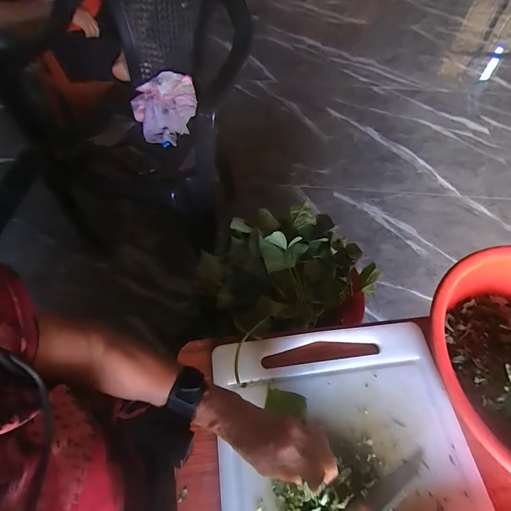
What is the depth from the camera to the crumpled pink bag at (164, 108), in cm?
82.9
